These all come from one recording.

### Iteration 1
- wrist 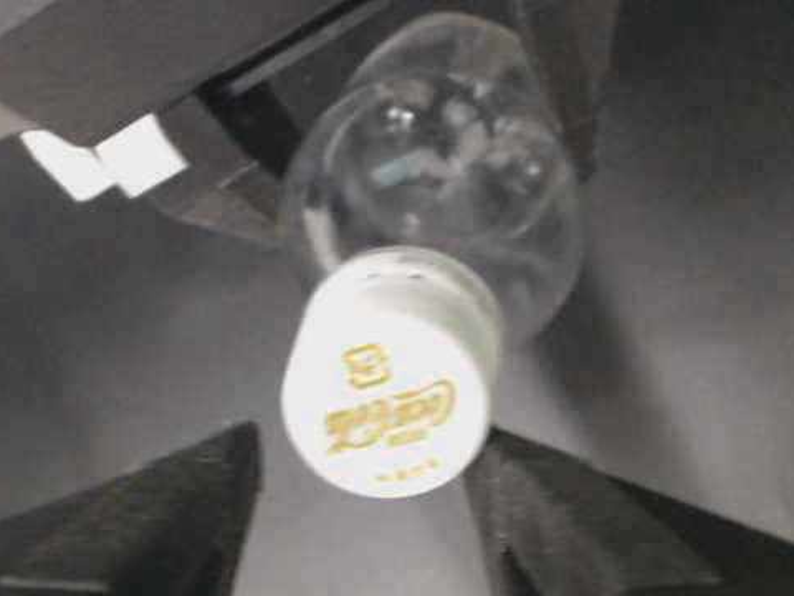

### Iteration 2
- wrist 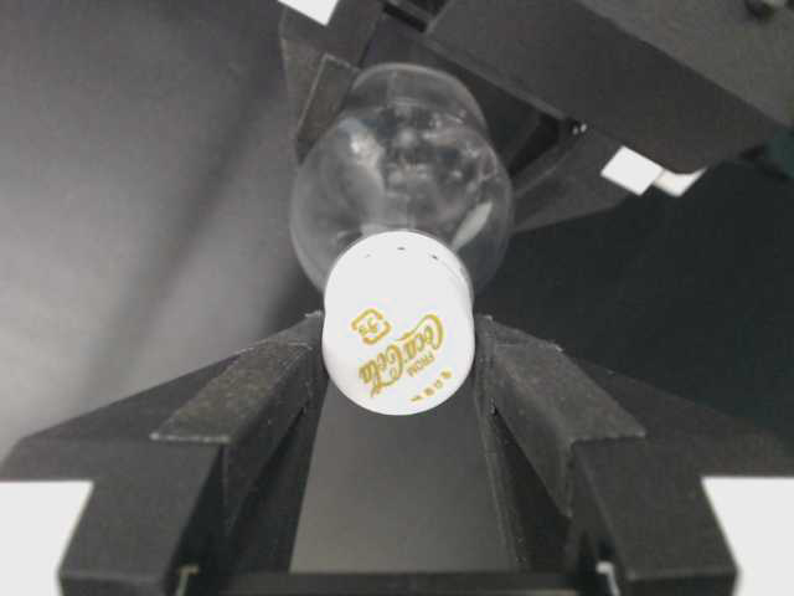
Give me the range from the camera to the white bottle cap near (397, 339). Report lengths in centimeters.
15.0

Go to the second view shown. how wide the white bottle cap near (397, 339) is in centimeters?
2.8

